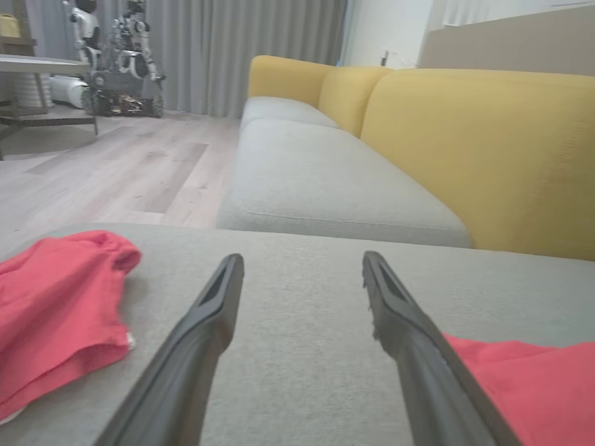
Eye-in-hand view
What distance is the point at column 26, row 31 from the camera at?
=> 235.5 cm
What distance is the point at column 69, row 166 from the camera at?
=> 153.7 cm
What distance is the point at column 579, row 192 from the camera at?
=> 56.8 cm
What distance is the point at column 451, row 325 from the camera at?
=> 29.2 cm
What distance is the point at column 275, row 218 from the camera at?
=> 59.0 cm
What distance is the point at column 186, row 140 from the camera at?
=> 231.9 cm
